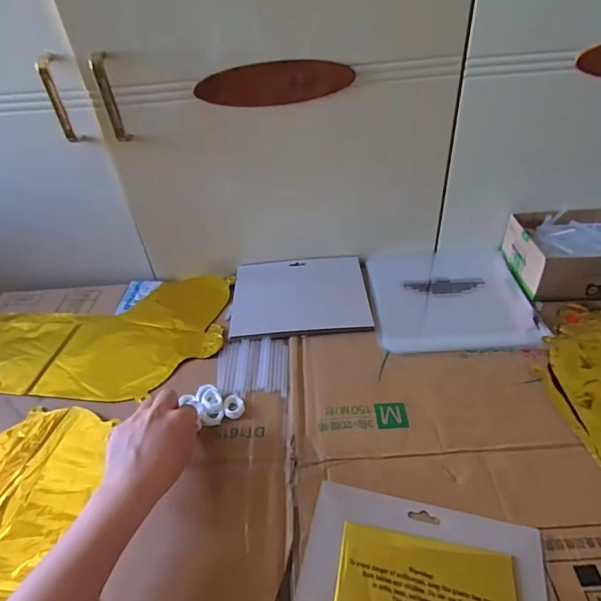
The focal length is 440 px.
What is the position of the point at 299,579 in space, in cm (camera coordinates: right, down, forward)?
(-0.1, 23.5, 36.8)

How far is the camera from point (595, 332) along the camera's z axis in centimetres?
55.2

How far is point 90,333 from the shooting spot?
61.2cm

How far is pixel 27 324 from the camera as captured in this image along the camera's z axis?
644mm

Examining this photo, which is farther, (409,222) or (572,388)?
(409,222)

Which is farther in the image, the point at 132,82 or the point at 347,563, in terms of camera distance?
the point at 132,82

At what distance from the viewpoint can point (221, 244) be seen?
27.58 inches

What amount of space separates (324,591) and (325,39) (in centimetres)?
77.5

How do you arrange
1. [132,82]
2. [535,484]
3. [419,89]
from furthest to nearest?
1. [419,89]
2. [132,82]
3. [535,484]

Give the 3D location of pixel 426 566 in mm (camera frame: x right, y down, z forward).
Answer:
(104, 220, 362)

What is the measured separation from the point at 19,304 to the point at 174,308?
252 mm

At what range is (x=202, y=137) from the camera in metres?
0.622

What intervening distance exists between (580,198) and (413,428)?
0.497 meters

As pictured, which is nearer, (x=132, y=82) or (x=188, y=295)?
(x=132, y=82)

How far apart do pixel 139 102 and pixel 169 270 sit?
0.832 ft

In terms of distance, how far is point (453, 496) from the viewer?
0.409 metres

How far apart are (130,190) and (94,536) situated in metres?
0.460

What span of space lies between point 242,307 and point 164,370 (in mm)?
143

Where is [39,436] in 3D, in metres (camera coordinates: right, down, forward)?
(-0.289, 0.151, 0.485)

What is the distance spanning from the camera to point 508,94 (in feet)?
2.140

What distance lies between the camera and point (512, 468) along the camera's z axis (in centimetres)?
42.6

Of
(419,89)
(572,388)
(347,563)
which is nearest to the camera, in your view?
(347,563)

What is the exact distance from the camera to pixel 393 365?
0.534 m
